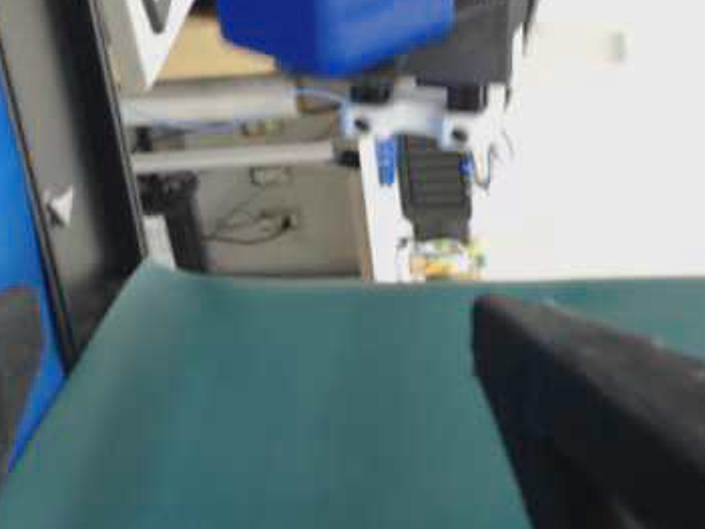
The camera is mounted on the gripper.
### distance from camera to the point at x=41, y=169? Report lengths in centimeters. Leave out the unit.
82.9

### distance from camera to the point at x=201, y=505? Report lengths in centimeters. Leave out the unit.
74.2

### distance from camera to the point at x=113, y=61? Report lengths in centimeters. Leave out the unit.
131.4

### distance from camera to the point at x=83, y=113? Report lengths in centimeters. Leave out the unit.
91.2

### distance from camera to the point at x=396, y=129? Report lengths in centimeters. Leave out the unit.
38.9

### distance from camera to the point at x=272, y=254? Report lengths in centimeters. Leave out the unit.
356.9

